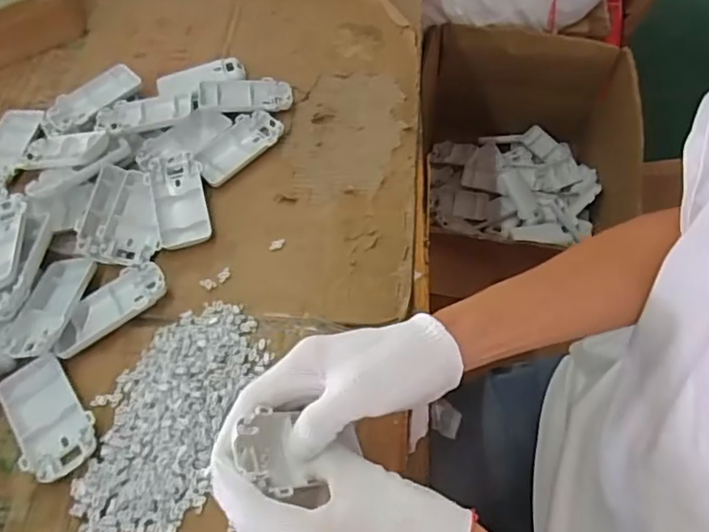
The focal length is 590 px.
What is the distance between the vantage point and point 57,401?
47.4 cm

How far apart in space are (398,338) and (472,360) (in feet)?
0.191

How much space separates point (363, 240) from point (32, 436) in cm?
29.0

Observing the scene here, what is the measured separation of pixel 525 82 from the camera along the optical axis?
896 millimetres

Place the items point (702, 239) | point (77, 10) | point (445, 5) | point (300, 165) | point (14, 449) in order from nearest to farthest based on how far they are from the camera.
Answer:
point (702, 239), point (14, 449), point (300, 165), point (77, 10), point (445, 5)

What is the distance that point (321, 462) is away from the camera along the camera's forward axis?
0.355 metres

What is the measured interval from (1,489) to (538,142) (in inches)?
32.68

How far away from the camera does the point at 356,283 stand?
1.681 feet

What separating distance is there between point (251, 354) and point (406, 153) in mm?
242

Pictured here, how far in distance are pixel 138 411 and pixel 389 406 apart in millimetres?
213

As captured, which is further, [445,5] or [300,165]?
[445,5]

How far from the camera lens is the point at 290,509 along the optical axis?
32.7 cm

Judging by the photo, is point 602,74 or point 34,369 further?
point 602,74

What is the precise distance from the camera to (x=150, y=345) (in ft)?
1.628

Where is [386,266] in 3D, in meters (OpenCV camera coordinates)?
(0.030, -0.001, 0.515)

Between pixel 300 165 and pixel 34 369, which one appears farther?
pixel 300 165

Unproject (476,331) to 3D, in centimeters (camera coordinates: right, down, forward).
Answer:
(8.0, 4.1, 38.0)

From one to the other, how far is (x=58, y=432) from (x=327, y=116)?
36.4 cm

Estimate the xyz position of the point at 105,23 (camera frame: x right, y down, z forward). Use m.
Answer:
(-0.298, -0.293, 0.701)

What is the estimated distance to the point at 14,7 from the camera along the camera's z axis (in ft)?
2.077

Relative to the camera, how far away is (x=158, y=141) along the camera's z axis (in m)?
0.587

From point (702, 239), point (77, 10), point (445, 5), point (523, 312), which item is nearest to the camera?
point (702, 239)

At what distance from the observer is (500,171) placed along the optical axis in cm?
90.3
